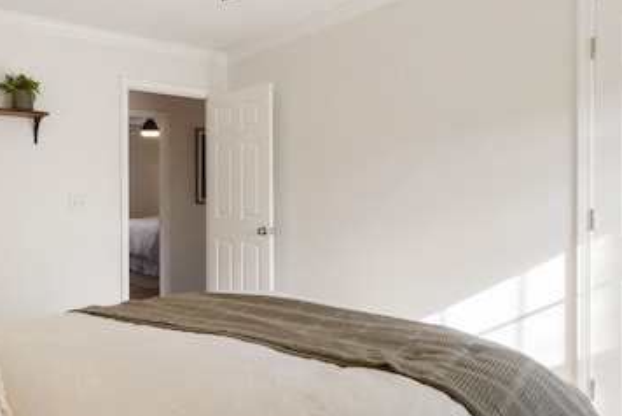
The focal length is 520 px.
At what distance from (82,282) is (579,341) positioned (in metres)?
3.19

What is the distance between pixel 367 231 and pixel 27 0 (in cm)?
265

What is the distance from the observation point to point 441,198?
10.1 ft

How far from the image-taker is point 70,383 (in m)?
1.19

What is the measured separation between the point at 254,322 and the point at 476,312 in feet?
5.14

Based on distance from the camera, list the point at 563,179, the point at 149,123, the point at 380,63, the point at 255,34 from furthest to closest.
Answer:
the point at 149,123, the point at 255,34, the point at 380,63, the point at 563,179

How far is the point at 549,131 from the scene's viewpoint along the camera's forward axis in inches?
104

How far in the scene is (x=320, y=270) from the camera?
12.5 feet

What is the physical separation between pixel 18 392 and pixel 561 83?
8.41 ft

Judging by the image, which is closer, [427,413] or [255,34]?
[427,413]

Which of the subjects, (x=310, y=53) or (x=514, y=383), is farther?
(x=310, y=53)

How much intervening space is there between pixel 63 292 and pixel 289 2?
258 centimetres

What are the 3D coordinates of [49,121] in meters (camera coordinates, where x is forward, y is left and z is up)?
(3.61, 1.88, 0.62)

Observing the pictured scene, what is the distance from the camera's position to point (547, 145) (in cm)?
264

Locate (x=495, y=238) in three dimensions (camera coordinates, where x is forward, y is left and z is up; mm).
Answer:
(2841, -953, -159)

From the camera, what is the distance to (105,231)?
3893 millimetres

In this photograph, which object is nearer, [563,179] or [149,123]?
[563,179]

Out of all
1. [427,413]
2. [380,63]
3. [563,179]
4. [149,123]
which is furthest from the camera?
[149,123]

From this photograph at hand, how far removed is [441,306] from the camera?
10.1 ft

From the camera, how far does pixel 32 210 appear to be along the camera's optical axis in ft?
11.6

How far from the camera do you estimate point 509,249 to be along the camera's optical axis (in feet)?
9.14

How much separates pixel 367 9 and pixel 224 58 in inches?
62.5

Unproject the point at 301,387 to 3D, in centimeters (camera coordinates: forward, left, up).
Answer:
(122, 3, -41)
